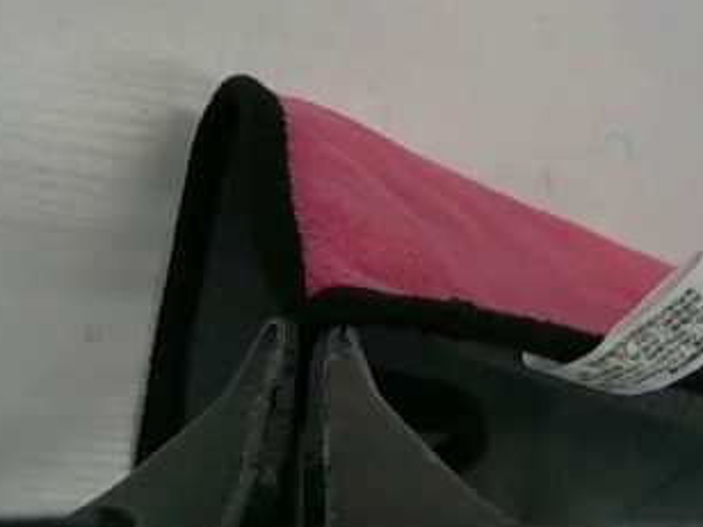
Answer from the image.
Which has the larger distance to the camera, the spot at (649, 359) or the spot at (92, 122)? The spot at (92, 122) is further.
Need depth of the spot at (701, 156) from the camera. Its depth is about 341 mm.
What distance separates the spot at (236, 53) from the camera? I'd estimate 261 mm.
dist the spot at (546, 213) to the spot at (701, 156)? Around 81 mm, point to point.
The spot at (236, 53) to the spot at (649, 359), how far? Roughly 158 mm.
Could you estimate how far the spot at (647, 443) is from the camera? I'd estimate 308 mm.
